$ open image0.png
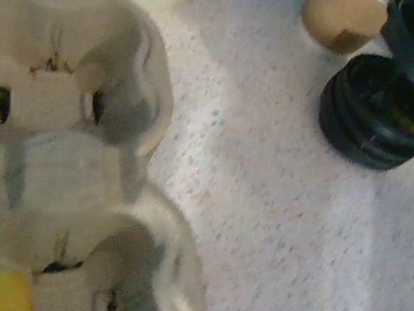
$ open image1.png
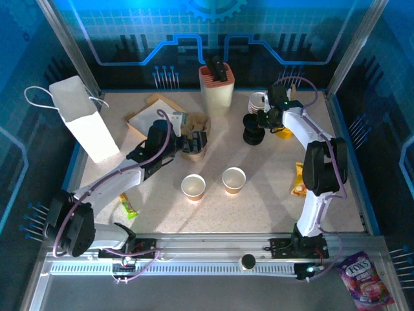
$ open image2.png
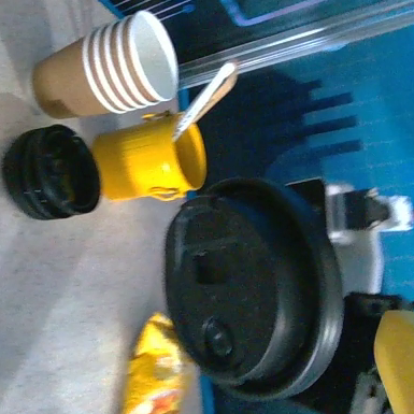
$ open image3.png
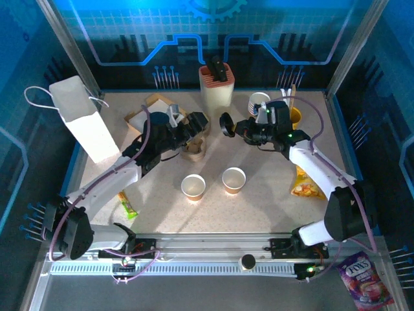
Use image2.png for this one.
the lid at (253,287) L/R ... right
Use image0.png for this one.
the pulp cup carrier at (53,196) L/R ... left
